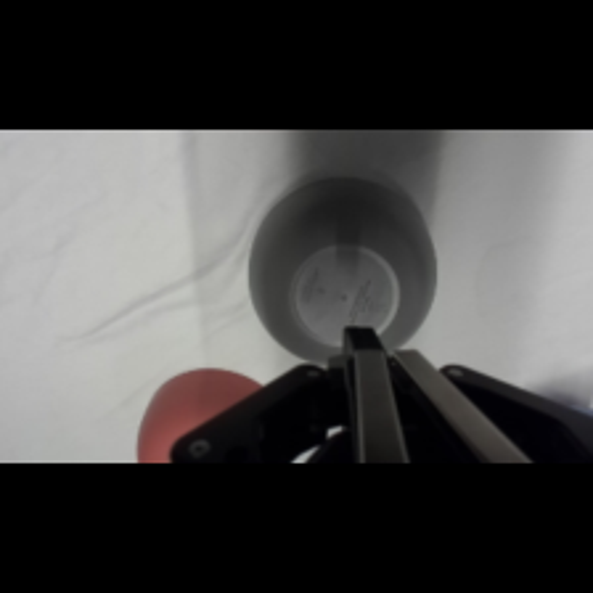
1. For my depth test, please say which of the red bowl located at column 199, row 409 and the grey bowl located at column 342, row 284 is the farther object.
red bowl
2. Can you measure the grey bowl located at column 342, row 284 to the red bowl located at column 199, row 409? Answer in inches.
7.7
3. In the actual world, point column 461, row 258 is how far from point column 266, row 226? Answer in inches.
7.2
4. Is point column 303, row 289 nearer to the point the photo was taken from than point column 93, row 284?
Yep.
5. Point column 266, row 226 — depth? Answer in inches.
11.0
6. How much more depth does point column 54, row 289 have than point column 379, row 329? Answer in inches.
2.9
